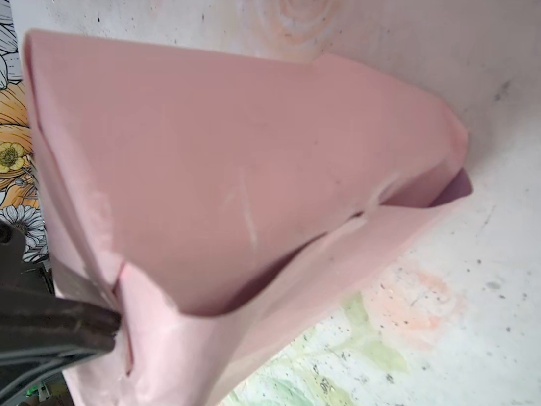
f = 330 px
Question: So how far away from us is the spot at <443, 34> in this picture?
Answer: 13.8 centimetres

Question: The spot at <443, 34> to the spot at <486, 81>, how far?
Answer: 2.3 centimetres

Question: Where along the depth axis is the spot at <470, 246>, counting from the camera?
Answer: 14.5 centimetres

Question: How much distance separates the camera from the spot at <436, 231>?
Answer: 15.3 centimetres

Question: Give me the range from the camera to the spot at <538, 276>.
Answer: 13.1 centimetres

Question: How far apart, point to point, are the spot at <436, 231> and the spot at <438, 336>?
Answer: 5.0 centimetres

Question: is the spot at <267, 380> further away than 40 centimetres from cam
(Y/N)
Answer: N

Question: What is the depth value of the spot at <438, 336>?
Answer: 16.1 centimetres

